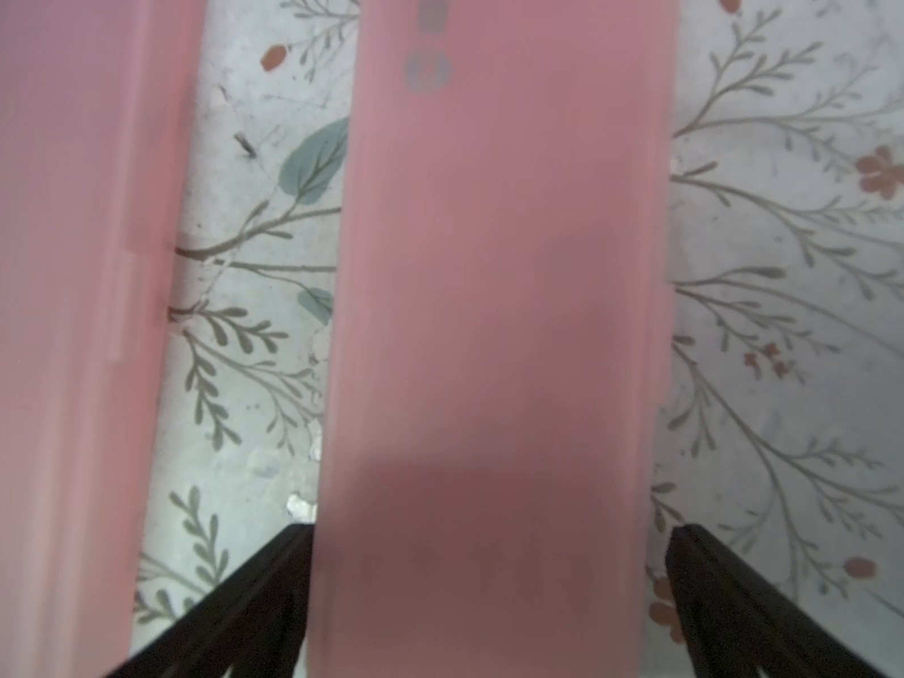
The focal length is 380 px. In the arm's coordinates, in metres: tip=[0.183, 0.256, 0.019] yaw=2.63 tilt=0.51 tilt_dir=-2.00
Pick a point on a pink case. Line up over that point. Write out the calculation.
Pink case: at (74, 74)
Going straight down, the gripper lands at: (497, 532)
Offset right in the picture: about -0.125 m
Offset up in the picture: about 0.121 m
Picture right, in the arm's axes = (cos(yaw), sin(yaw)) = (cos(2.63), sin(2.63)) = (-0.872, 0.490)
Picture up, in the arm's axes = (-sin(yaw), cos(yaw)) = (-0.490, -0.872)
Move = offset right * picture right + offset up * picture up = -0.125 * (-0.872, 0.490) + 0.121 * (-0.490, -0.872) = (0.050, -0.167) m
New position = tip + move = (0.183, 0.256) + (0.050, -0.167) = (0.233, 0.089) m
Length of the move = sqrt(0.050^2 + (-0.167)^2) = 0.174 m
Lined up before the move (within 0.02 m)? 0.174 >= 0.02, so no
